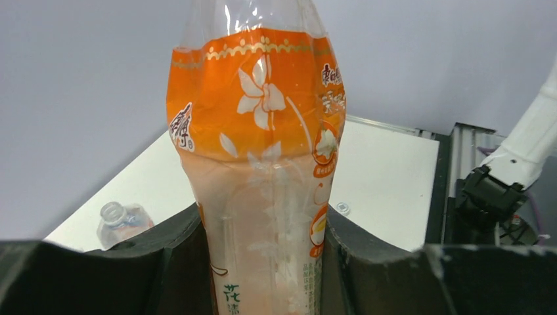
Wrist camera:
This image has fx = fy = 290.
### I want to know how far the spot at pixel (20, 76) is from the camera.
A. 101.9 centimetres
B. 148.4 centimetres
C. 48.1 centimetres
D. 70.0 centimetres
C

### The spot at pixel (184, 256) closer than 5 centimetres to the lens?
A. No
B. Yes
A

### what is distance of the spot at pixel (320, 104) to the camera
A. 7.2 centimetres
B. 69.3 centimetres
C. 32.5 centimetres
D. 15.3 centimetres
A

